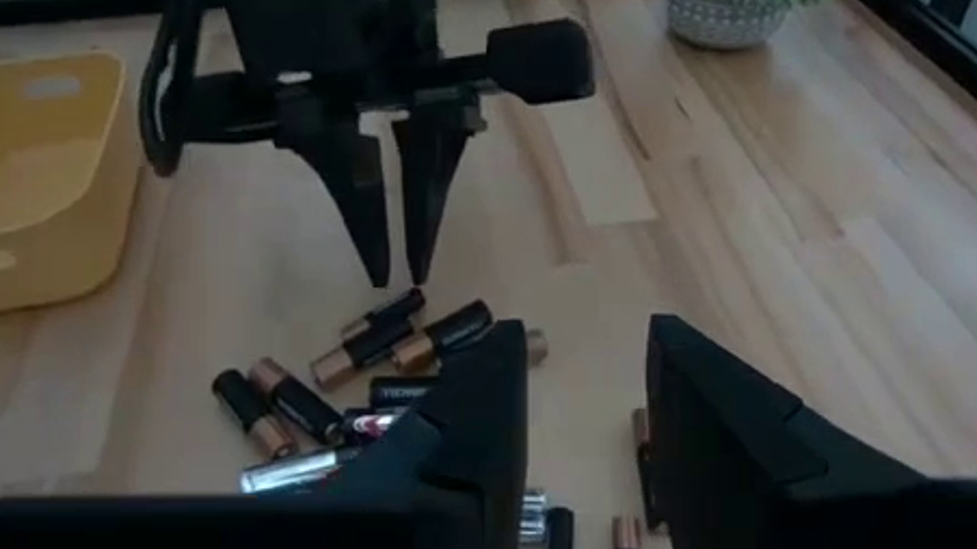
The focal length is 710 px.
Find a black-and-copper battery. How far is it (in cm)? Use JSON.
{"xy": [459, 327], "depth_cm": 32.3}
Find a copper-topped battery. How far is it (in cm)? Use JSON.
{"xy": [362, 353], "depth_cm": 31.3}
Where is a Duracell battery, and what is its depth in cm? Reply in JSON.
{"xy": [232, 387], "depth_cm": 29.8}
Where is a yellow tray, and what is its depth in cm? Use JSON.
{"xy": [3, 240], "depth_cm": 30.5}
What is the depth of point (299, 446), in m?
0.288
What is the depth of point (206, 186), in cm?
40.9
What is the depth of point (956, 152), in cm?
43.3
